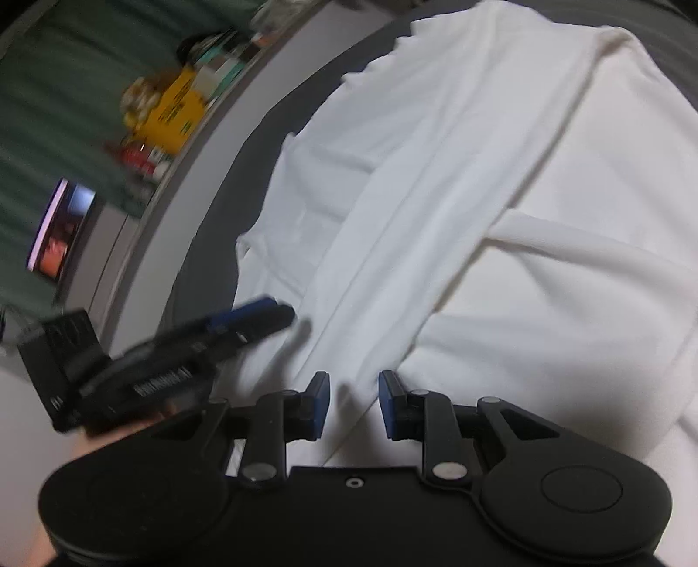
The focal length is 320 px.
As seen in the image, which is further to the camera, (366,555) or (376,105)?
(376,105)

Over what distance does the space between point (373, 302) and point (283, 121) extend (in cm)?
60.4

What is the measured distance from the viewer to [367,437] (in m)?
0.17

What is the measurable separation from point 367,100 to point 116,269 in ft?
2.31

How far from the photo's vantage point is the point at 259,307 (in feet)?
0.63

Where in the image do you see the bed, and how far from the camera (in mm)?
[210, 262], 554 mm

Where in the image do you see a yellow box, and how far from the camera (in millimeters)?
(175, 109), 977 millimeters

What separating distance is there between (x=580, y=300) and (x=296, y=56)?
123.9 cm

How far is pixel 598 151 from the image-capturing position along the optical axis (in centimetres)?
12.1

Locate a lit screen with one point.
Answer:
(57, 227)

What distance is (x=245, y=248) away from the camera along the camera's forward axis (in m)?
0.42

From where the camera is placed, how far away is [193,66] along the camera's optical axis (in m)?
1.06

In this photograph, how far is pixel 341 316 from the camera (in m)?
0.21

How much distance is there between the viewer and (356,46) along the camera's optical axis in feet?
1.75

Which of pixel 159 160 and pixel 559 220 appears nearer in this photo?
pixel 559 220

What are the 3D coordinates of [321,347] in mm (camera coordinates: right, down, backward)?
(-24, 30, -217)

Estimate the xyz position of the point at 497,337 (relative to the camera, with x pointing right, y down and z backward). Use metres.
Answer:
(0.063, 0.016, -0.135)

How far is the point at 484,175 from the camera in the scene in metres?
0.17

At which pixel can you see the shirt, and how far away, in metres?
[480,175], 0.176 metres

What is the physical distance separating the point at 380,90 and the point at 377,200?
0.20 m

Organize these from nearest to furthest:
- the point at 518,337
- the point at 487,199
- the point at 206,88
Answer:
the point at 518,337 → the point at 487,199 → the point at 206,88
